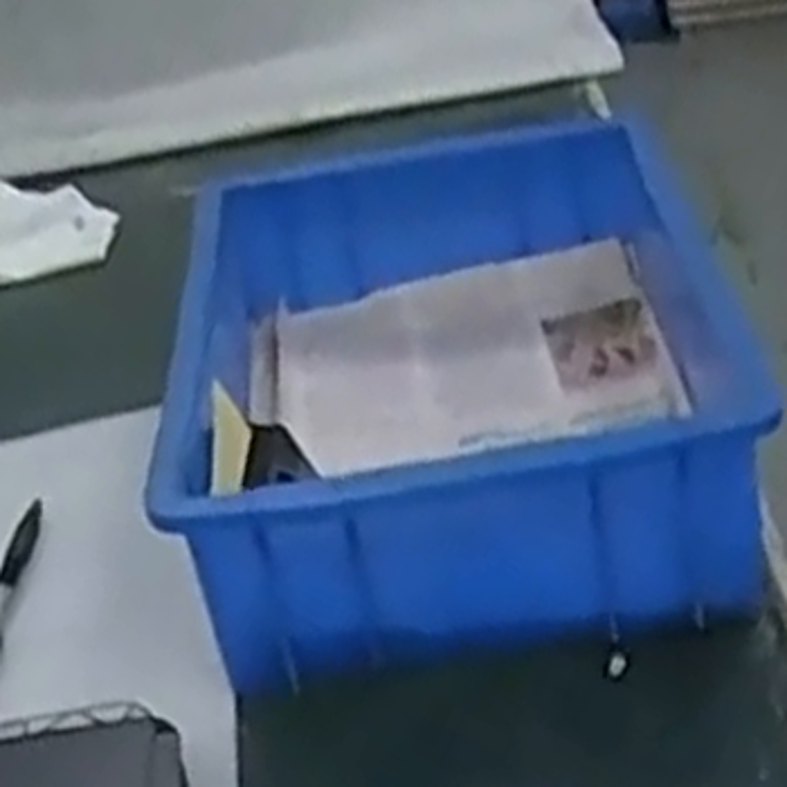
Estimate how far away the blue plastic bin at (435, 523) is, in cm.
68.4
